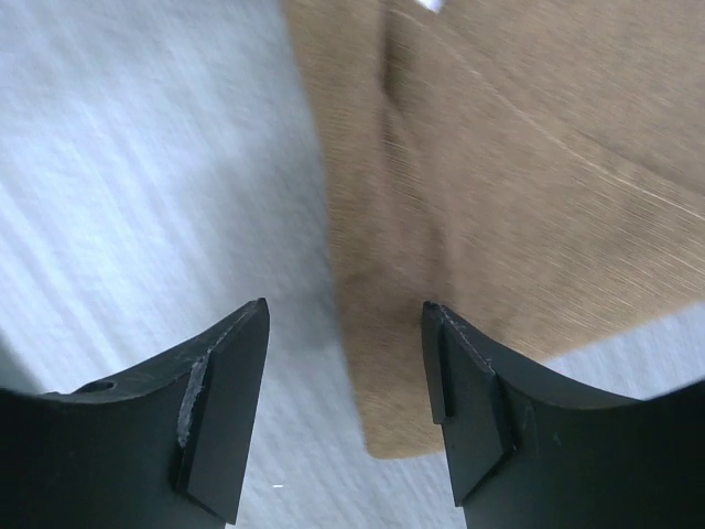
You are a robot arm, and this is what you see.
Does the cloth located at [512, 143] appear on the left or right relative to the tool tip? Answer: Going by the photo, right.
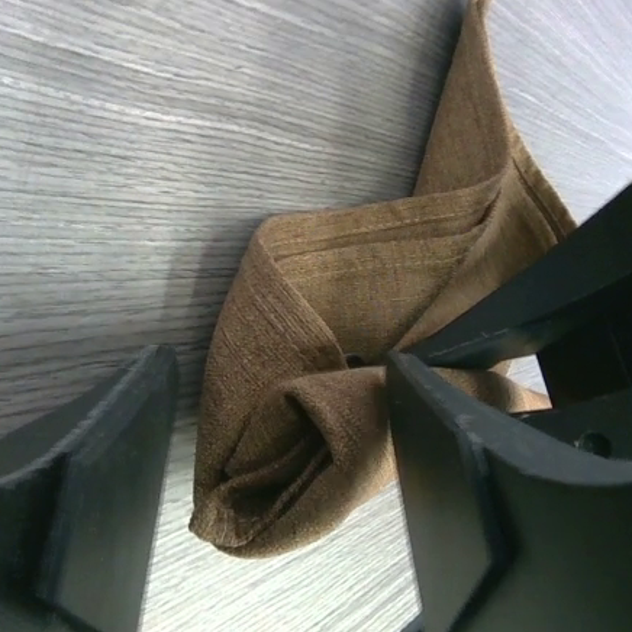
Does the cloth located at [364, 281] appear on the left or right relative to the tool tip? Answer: Going by the photo, right.
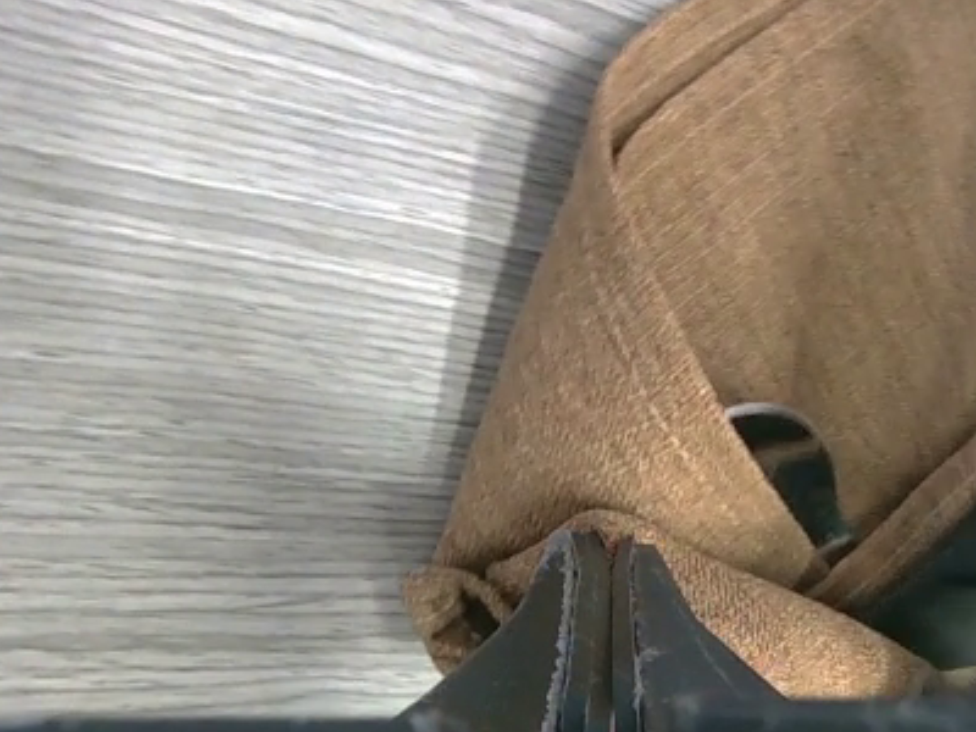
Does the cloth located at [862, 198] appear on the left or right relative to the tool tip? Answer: Going by the photo, right.
